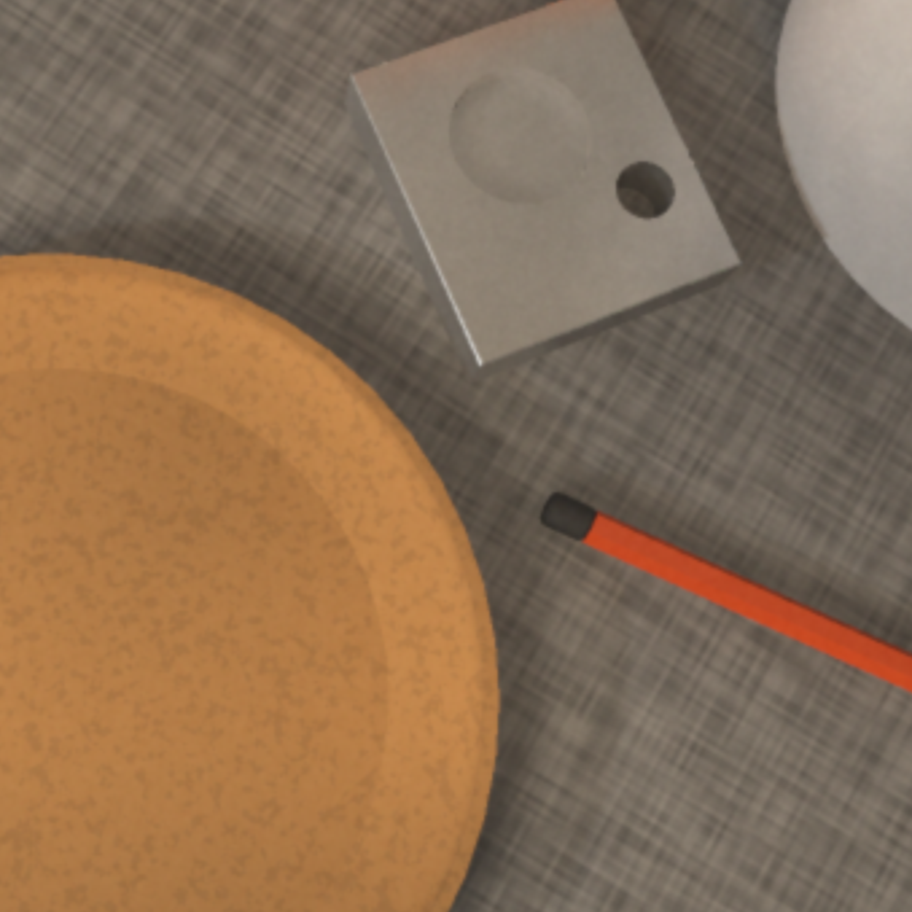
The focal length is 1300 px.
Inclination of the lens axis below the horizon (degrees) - 73°
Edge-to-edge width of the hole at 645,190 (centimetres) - 1.5 cm
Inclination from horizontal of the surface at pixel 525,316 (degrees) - 0°
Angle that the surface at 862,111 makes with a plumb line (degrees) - 7°
